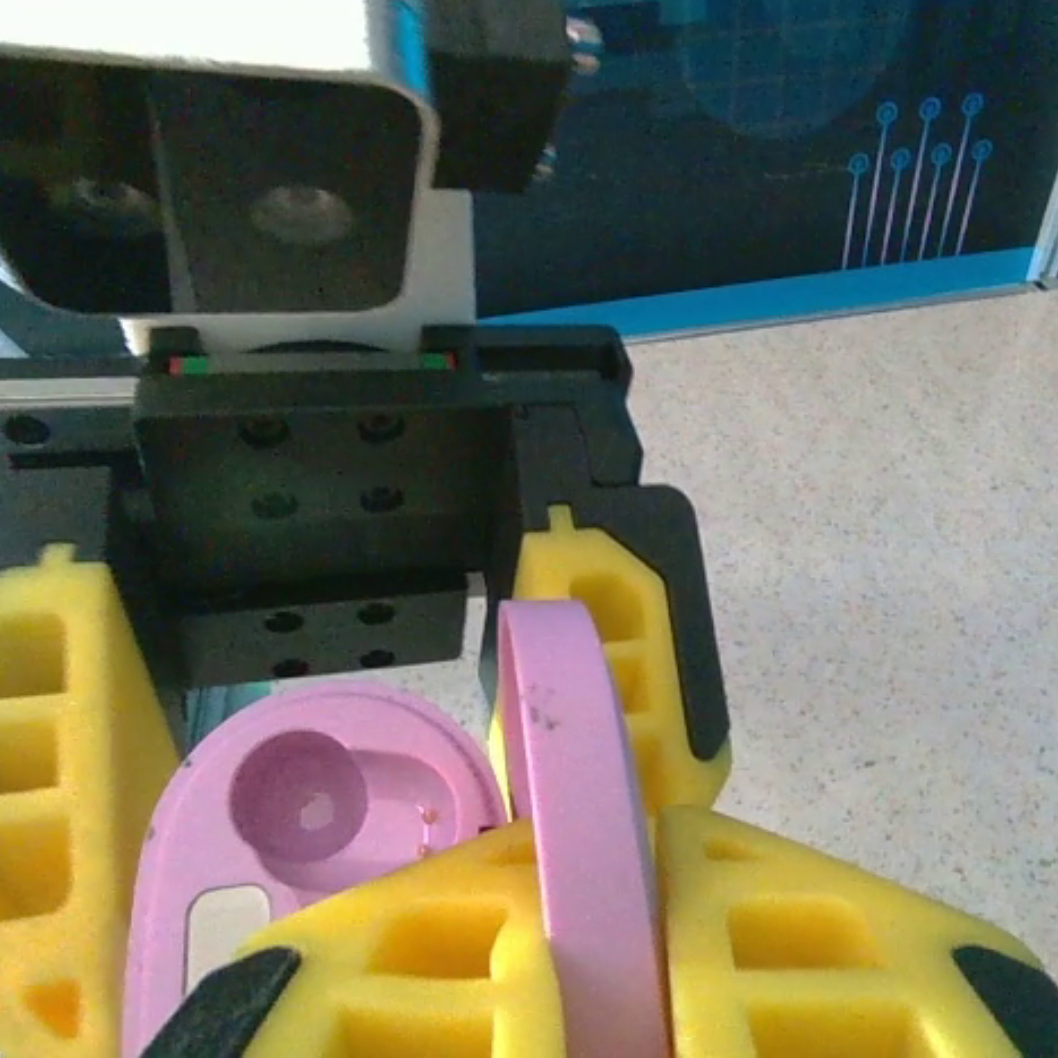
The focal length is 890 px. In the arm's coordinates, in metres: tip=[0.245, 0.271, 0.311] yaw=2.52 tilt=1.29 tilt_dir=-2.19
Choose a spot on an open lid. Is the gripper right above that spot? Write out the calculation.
Open lid: pixel (585, 809)
Spot straight below the gripper: (621, 852)
Gap right in the image ≈ -0.003 m
Gap up in the image ≈ -0.010 m, after correcting for the viewing angle (in raw pixels, the point is above the landing spot)
Image right, in the arm's axes = (cos(yaw), sin(yaw)) = (cos(2.52), sin(2.52)) = (-0.813, 0.582)
Image up, in the arm's axes = (-sin(yaw), cos(yaw)) = (-0.582, -0.813)
Move = gap right · image right + gap up · image up = -0.003 · (-0.813, 0.582) + (-0.010) · (-0.582, -0.813) = (0.008, 0.006) m
New position = tip + move = (0.245, 0.271) + (0.008, 0.006) = (0.253, 0.277) m
Distance to move = √(0.008² + 0.006²) = 0.010 m
Lined up (within 0.02 m)? 0.010 < 0.02, so yes
